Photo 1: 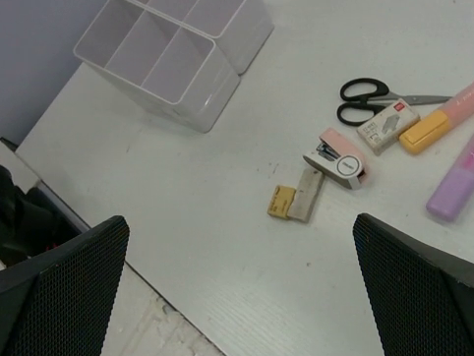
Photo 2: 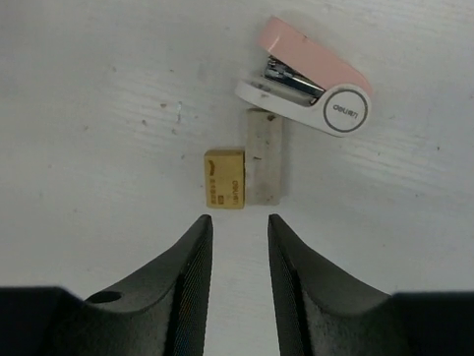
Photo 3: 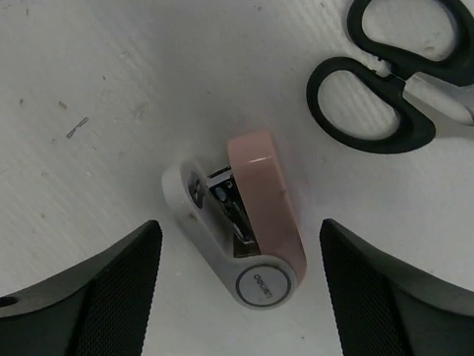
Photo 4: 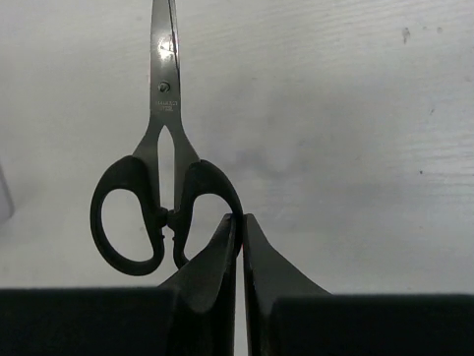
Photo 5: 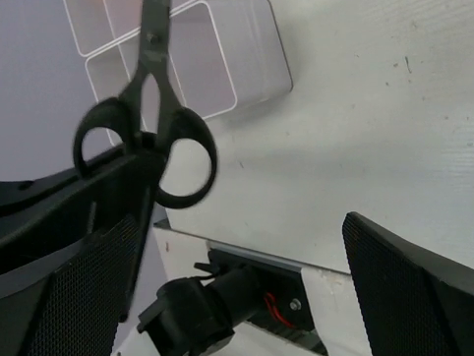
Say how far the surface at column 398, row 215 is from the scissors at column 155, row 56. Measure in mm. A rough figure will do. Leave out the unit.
244
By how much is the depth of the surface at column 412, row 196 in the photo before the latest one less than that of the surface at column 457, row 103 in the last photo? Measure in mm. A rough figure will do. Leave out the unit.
53
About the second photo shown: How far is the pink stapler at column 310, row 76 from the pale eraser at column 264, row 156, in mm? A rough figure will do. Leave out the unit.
51
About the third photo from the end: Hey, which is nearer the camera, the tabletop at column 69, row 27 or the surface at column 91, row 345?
surface at column 91, row 345
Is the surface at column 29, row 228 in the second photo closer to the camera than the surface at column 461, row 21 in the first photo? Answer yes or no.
yes
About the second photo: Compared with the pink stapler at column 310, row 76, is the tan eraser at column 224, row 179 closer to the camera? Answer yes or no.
no
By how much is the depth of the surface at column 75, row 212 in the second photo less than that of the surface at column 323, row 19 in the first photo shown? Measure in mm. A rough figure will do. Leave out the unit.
241
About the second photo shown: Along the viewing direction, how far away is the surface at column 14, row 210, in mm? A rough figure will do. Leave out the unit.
253
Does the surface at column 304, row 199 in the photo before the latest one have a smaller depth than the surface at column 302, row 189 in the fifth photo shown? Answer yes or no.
yes
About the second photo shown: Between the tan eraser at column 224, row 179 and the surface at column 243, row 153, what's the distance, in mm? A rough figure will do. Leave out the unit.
18
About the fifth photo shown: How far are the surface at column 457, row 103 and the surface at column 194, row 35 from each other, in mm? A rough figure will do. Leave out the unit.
226
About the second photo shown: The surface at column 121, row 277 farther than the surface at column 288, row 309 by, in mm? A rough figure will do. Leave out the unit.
178
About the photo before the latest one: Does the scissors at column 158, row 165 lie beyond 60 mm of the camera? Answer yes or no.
yes
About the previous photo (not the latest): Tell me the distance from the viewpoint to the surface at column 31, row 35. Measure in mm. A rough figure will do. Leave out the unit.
231
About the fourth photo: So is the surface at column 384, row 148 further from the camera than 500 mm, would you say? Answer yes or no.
no
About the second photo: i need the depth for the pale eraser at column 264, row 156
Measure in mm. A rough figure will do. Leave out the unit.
212
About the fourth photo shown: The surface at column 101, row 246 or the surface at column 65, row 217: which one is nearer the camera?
surface at column 101, row 246
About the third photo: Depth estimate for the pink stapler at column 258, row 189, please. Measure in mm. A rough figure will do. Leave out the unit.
132
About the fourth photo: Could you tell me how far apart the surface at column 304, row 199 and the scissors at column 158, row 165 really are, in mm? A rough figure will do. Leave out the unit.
97
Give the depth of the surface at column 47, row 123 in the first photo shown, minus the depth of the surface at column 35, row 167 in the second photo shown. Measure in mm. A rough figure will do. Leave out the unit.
452
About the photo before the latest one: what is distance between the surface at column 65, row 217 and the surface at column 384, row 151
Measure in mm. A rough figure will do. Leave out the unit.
204
